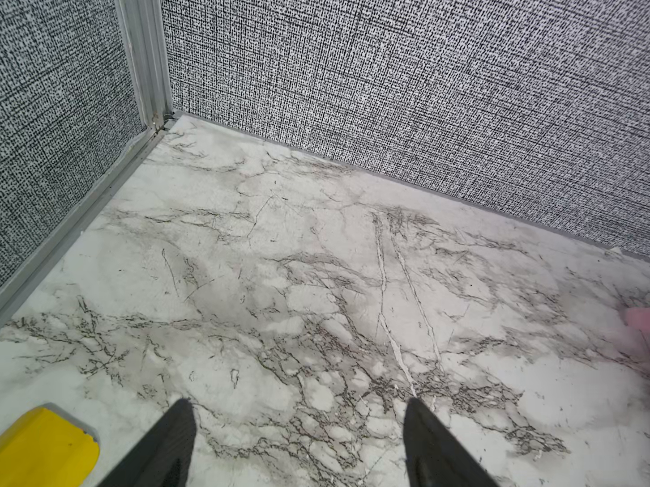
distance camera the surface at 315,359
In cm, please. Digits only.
30.3
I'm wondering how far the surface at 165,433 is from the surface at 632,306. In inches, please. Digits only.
24.9
